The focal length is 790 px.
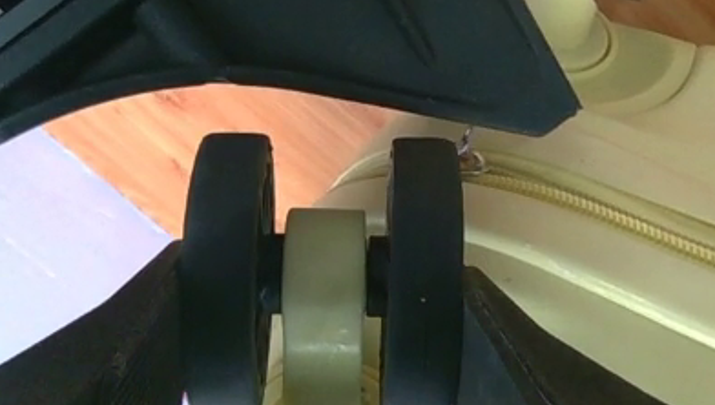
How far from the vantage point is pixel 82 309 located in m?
0.579

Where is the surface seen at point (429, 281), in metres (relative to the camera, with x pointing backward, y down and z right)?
(-0.127, 0.013, 0.011)

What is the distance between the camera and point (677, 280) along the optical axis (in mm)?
193

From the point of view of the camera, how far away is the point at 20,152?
603 millimetres

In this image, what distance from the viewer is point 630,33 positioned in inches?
10.26

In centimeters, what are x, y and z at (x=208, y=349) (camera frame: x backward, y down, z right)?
(-12.6, 2.3, -2.4)

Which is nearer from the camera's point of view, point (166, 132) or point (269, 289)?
point (269, 289)

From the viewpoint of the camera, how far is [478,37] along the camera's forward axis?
0.163 m

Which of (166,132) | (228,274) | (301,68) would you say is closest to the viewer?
(228,274)

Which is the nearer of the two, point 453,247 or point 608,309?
point 453,247

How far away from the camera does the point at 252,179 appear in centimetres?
13.3

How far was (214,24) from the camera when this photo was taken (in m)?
0.149

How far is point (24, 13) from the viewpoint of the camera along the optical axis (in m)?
0.131

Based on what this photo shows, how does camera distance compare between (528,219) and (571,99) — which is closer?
(571,99)

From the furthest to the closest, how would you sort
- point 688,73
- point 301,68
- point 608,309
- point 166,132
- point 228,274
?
1. point 166,132
2. point 688,73
3. point 608,309
4. point 301,68
5. point 228,274

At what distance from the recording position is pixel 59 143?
62.0 cm

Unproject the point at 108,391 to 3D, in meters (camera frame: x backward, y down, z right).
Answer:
(-0.085, 0.020, -0.027)

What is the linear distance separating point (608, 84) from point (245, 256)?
161 mm

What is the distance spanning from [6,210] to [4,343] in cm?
10.1

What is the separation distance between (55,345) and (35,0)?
2.51 inches

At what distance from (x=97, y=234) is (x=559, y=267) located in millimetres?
483

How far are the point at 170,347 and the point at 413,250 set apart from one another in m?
0.041

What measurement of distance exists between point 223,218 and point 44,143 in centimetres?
53.8
